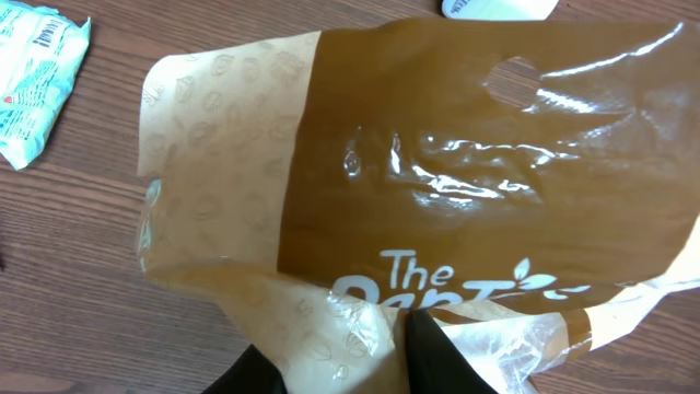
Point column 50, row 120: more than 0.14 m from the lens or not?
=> Yep
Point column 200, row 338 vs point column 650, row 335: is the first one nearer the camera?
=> Yep
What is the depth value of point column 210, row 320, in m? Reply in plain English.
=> It's about 0.299 m away.
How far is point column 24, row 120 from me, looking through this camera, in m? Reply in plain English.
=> Depth: 0.254 m.
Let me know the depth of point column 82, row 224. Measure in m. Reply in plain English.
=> Estimated at 0.283 m.
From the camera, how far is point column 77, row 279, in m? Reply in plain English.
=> 0.281 m or so.
